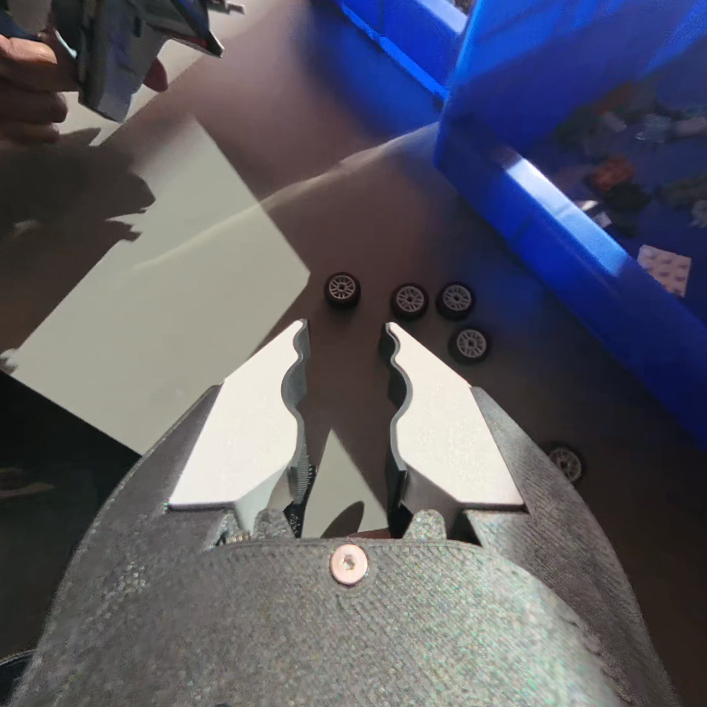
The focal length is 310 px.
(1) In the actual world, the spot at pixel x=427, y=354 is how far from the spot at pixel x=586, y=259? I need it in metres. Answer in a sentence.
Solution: A straight line from the spot at pixel x=427, y=354 to the spot at pixel x=586, y=259 would be 0.079 metres long.
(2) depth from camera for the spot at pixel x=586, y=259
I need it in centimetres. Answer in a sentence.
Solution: In this image, the depth of the spot at pixel x=586, y=259 is roughly 12.5 centimetres.
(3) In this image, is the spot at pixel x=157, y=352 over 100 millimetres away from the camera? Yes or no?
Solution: Yes.
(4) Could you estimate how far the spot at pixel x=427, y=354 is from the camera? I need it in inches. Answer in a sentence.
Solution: The z-distance from the camera to the spot at pixel x=427, y=354 is 4.4 inches.
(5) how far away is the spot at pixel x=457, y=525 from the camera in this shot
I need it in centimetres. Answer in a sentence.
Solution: The distance from the camera to the spot at pixel x=457, y=525 is 6.6 centimetres.
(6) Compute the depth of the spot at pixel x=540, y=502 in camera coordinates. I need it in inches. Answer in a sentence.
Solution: From the lens, the spot at pixel x=540, y=502 is about 2.6 inches away.
